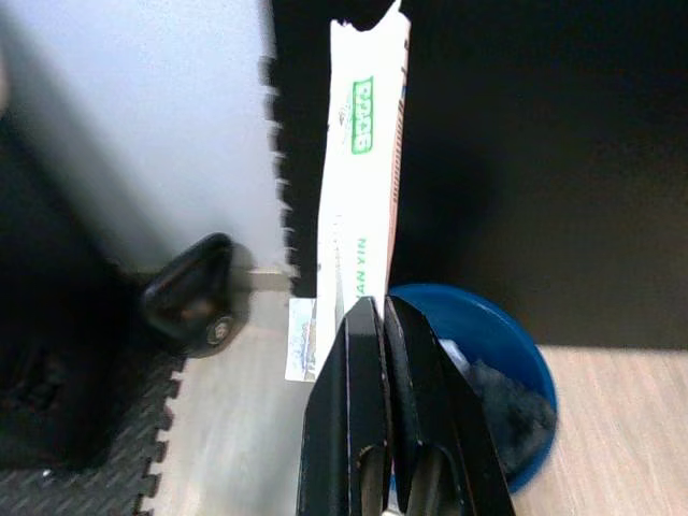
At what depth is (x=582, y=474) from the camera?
2.423 feet

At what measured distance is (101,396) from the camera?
766 mm

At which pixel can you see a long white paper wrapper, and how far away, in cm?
(361, 160), 12.1 cm

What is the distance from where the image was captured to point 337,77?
133 mm

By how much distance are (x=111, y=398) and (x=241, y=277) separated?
0.321 m

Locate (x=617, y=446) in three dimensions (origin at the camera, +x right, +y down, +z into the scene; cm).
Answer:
(47.7, 34.1, 76.5)

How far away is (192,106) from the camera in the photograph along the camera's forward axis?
0.631 metres

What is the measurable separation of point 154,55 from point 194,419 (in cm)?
61.5

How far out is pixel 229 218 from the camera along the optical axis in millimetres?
834

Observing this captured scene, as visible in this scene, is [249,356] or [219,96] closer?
[219,96]

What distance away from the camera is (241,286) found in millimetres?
926

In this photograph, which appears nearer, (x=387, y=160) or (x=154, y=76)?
(x=387, y=160)

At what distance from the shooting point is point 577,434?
778mm

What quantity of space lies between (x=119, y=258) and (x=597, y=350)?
987 mm

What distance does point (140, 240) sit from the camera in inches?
34.82

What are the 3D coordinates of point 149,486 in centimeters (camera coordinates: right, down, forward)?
(-31.8, 38.6, 71.9)

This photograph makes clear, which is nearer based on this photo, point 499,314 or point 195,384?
point 499,314

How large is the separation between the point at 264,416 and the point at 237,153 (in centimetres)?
47.6
